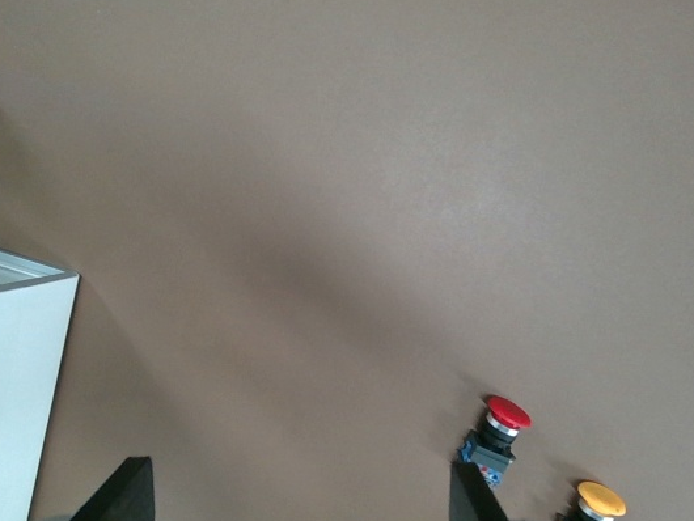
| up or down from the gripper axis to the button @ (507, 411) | down |
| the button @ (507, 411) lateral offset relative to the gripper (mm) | right 155 |
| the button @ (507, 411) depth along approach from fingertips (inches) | 10.1 |
